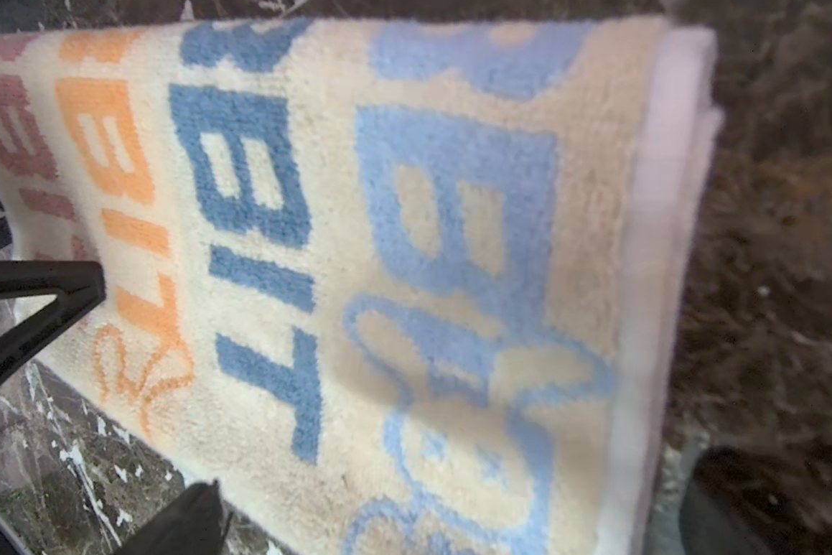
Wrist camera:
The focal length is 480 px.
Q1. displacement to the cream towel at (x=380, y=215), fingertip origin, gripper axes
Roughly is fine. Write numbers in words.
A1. left: one centimetre, up: four centimetres, forward: three centimetres

